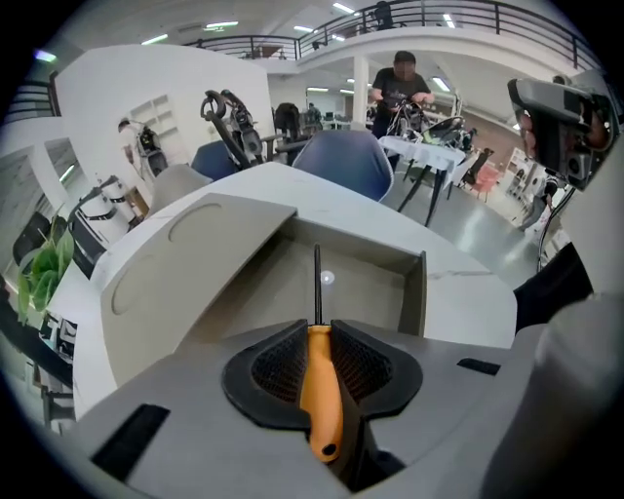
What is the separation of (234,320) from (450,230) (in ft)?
6.704

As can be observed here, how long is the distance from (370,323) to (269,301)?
0.323 feet

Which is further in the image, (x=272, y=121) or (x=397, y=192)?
(x=272, y=121)

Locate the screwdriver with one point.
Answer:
(321,396)

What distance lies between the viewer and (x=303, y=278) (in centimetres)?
15.6

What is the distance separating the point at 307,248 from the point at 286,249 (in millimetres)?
27

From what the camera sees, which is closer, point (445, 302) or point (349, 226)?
point (445, 302)

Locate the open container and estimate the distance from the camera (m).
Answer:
(234, 291), 0.146 m

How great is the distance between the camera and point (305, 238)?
0.180 meters

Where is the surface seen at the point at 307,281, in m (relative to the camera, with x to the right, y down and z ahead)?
(-0.009, 0.034, 0.153)

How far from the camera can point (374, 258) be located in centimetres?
15.3

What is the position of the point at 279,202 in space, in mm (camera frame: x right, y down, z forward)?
(-70, -91, 273)

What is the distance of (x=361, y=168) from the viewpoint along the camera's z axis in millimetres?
602

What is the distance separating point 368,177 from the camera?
614mm

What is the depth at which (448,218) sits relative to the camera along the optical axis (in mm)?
1460

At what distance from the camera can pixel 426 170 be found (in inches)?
37.38

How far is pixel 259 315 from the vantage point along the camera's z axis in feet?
0.420

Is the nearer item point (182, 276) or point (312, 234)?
point (182, 276)

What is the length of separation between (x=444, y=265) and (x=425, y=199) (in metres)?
2.240
